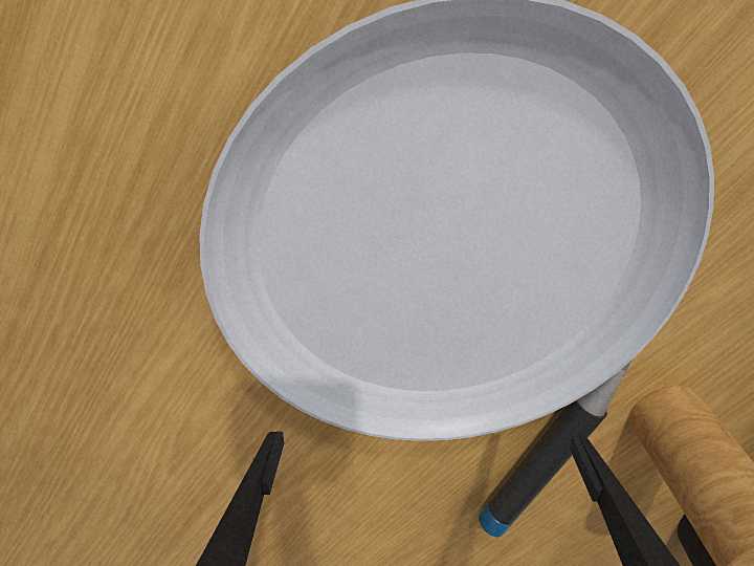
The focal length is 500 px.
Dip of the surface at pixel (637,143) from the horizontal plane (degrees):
33°
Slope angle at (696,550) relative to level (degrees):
87°
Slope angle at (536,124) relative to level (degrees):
0°
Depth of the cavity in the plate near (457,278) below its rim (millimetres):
13 millimeters
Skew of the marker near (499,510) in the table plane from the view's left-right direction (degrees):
70°
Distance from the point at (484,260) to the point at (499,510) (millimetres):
141 millimeters
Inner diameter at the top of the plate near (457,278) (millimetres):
155 millimeters
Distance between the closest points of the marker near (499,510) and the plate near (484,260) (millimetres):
11 millimeters
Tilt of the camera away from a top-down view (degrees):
34°
